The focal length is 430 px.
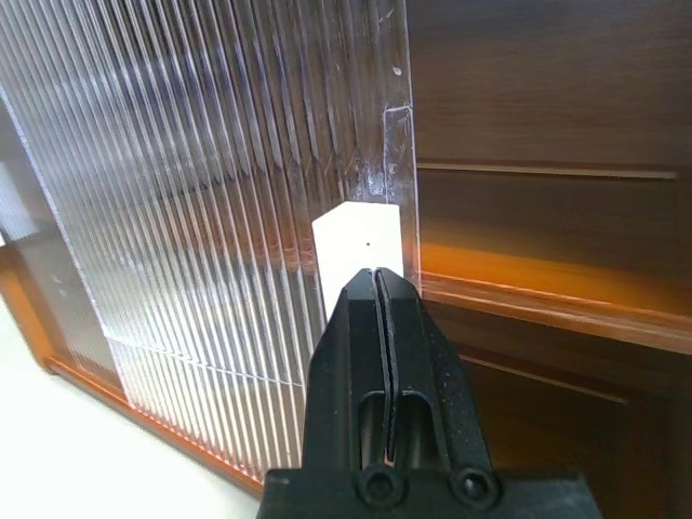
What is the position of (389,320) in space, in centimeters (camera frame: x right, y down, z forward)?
(1.0, 1.2, 8.3)

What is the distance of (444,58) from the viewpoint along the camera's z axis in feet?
0.508

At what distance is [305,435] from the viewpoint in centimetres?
6.5

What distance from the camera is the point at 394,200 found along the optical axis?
0.121m

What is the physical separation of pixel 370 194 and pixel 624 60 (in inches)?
3.55

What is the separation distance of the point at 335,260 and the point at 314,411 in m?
0.074

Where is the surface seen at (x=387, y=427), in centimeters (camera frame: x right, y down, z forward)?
(0.8, 2.8, 7.1)

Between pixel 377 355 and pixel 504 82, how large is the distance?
0.388ft

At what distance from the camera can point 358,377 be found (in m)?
0.072

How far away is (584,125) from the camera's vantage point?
0.507 feet

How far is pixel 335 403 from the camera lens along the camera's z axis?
68 millimetres

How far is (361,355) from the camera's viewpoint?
0.076 meters

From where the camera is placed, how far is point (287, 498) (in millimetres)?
59

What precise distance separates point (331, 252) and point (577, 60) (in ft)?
0.331

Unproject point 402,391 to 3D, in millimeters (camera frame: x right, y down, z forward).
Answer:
(10, 22, 69)

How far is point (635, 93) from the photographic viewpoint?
13.2 cm

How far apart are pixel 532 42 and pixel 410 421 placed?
0.131 m
